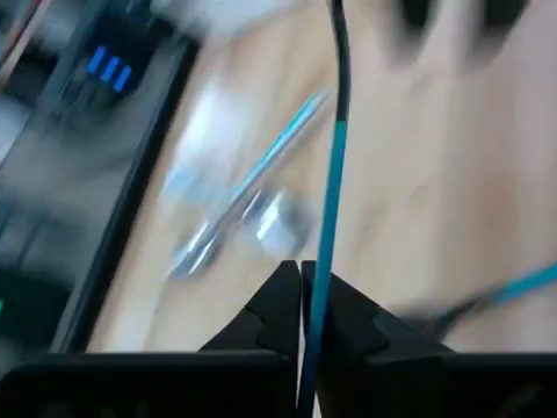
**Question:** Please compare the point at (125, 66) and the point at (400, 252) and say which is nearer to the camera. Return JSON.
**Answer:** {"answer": "point at (400, 252)"}

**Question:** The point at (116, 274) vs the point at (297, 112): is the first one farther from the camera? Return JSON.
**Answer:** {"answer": true}

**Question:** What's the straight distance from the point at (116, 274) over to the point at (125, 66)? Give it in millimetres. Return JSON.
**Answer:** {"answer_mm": 3160}

